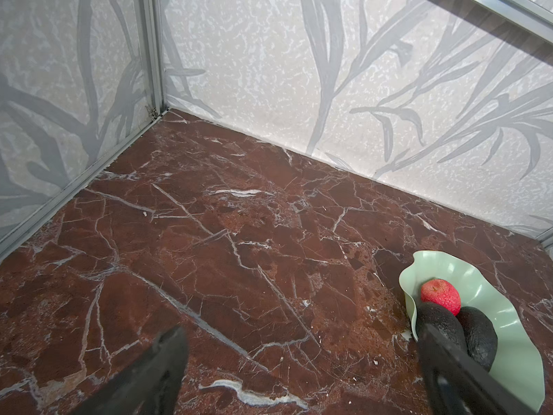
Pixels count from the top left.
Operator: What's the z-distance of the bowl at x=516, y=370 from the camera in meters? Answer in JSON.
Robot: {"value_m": 0.349}
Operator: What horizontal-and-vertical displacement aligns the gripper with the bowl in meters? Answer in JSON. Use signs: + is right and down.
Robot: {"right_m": 0.325, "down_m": 0.275}
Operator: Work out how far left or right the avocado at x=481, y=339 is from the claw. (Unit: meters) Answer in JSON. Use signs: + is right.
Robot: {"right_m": 0.274}
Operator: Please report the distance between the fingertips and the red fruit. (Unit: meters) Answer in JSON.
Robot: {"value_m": 0.379}
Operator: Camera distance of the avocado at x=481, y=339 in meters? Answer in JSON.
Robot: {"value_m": 0.350}
